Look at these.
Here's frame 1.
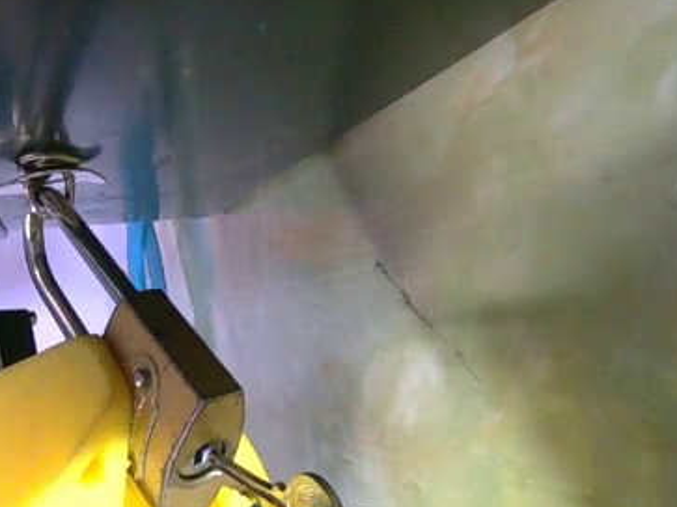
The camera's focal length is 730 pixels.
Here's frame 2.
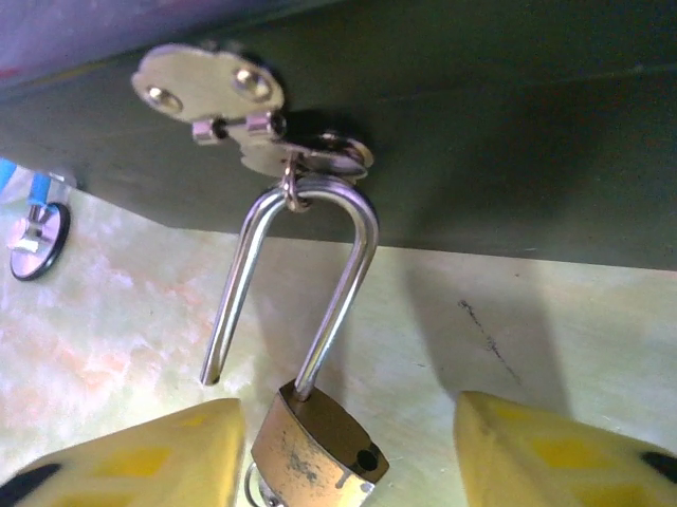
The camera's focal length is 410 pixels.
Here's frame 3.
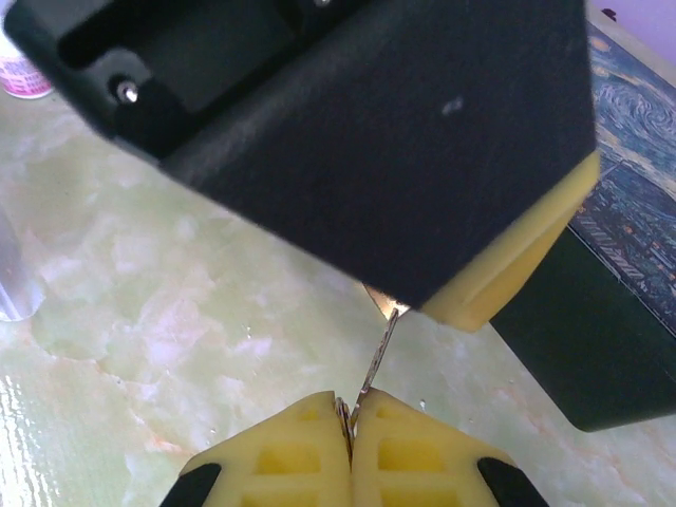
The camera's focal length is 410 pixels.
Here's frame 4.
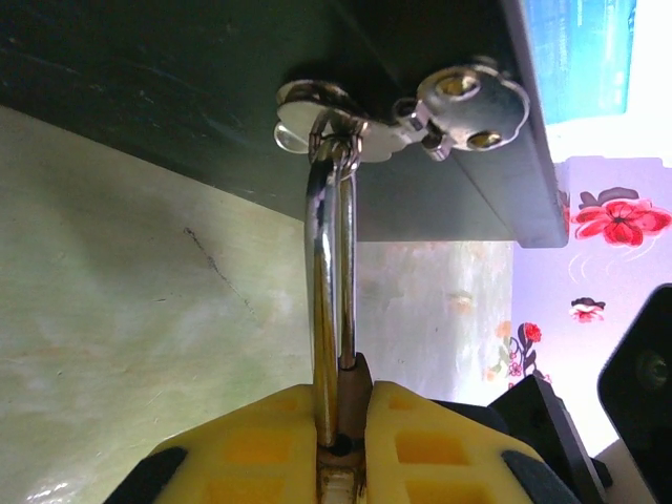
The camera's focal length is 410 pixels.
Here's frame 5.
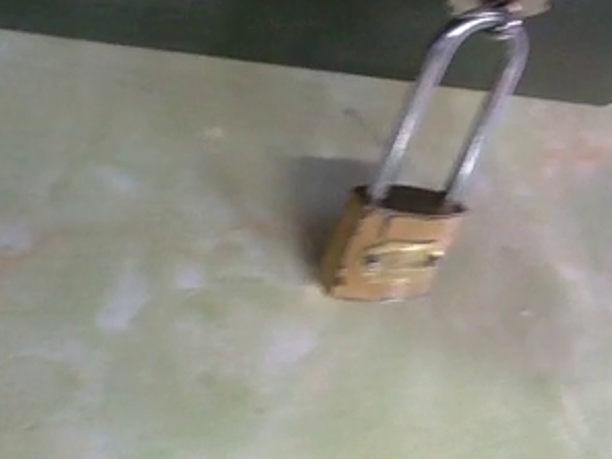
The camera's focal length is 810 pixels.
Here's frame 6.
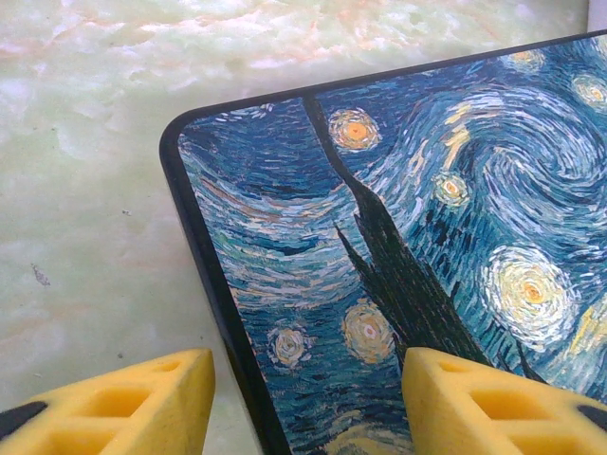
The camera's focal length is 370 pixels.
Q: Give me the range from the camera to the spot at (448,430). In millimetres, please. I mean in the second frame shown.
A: 99
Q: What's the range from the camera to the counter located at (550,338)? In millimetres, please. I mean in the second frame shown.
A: 94
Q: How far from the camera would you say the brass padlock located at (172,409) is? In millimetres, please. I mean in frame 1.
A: 105
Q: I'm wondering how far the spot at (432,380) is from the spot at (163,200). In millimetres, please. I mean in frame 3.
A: 183
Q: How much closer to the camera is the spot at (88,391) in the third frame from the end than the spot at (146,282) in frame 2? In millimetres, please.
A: 84
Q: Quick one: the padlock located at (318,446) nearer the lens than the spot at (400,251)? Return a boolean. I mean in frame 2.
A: True
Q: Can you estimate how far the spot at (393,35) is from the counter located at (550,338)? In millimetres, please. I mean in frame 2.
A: 81
